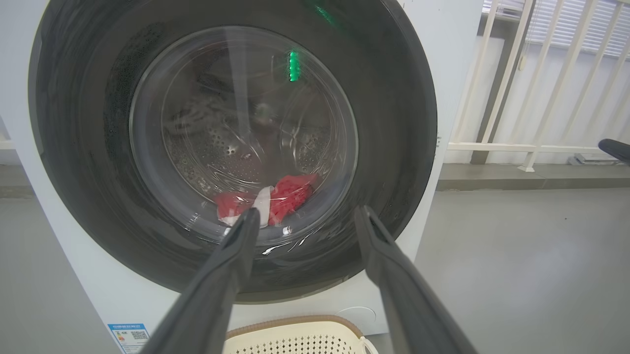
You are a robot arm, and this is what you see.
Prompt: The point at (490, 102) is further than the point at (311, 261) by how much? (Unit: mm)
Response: That's about 1019 millimeters.

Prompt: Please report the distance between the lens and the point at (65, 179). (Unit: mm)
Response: 268 millimeters or so.

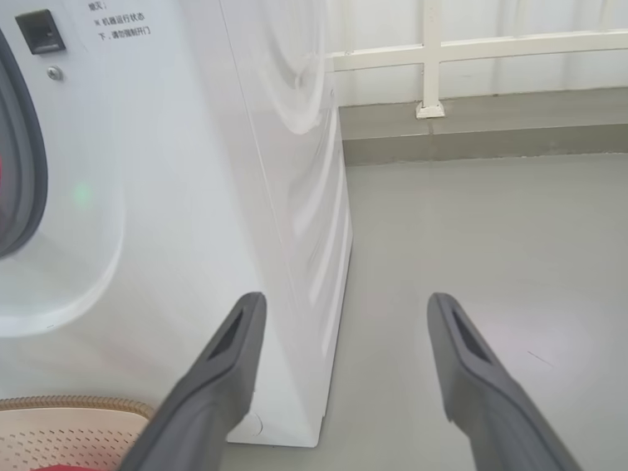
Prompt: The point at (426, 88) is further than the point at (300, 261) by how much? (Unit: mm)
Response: That's about 703 millimeters.

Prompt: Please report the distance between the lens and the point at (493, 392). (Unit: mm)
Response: 72 millimeters or so.

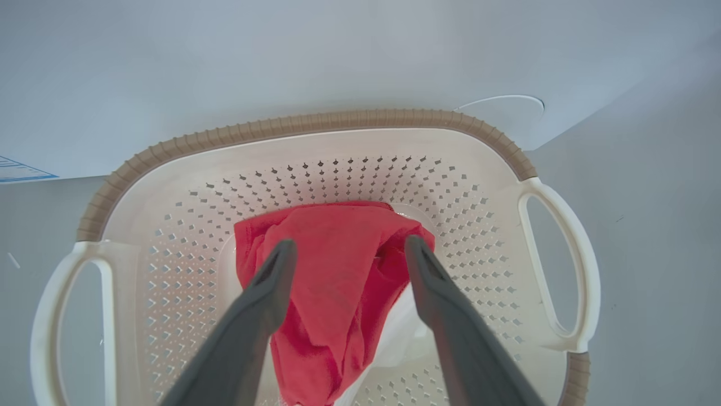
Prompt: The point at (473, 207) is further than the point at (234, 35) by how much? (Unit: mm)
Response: That's about 53 millimeters.

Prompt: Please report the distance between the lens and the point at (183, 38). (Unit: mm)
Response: 145 millimeters or so.

